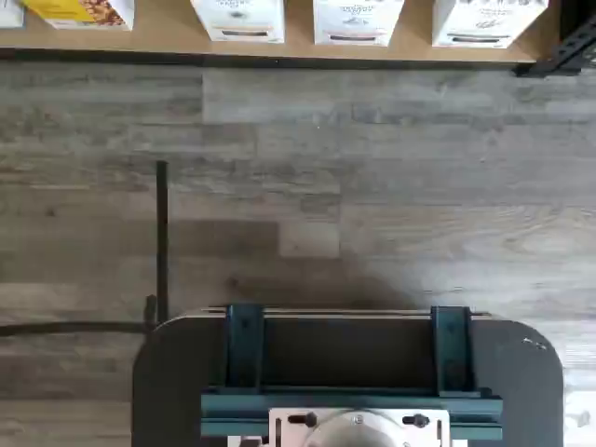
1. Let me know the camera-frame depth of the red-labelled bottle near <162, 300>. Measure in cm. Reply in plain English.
This photo doesn't show any red-labelled bottle.
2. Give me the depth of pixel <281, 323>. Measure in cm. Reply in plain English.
Somewhere near 65 cm.
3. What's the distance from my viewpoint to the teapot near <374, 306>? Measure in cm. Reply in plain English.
I don't see a teapot.
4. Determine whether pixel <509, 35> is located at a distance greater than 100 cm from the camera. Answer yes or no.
no
